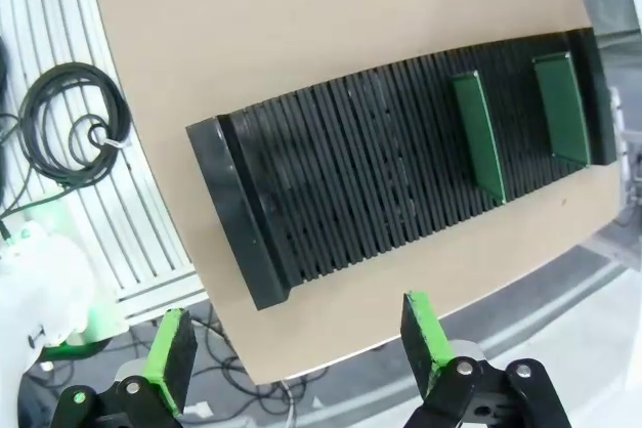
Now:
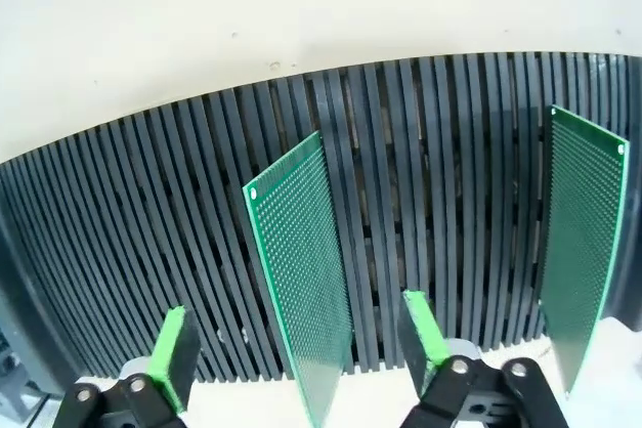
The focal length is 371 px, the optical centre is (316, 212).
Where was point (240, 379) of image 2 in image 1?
[421, 236]
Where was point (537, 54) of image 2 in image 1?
[520, 38]
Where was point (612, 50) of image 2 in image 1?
[548, 32]
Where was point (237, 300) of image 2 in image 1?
[421, 172]
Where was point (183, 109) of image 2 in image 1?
[393, 66]
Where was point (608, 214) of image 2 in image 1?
[569, 80]
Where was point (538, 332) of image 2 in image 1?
[557, 175]
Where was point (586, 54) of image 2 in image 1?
[539, 34]
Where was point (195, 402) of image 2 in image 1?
[375, 291]
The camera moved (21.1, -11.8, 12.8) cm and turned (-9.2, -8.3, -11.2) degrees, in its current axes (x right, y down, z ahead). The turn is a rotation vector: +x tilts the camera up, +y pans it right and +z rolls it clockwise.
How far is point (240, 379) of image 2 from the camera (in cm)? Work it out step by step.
Same point in image 1: (421, 236)
Lens distortion: too large to triangulate
Depth by eye ~ 22.7 cm
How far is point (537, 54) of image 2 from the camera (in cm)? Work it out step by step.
Same point in image 1: (520, 38)
Lens distortion: too large to triangulate
Depth by eye ~ 14.7 cm
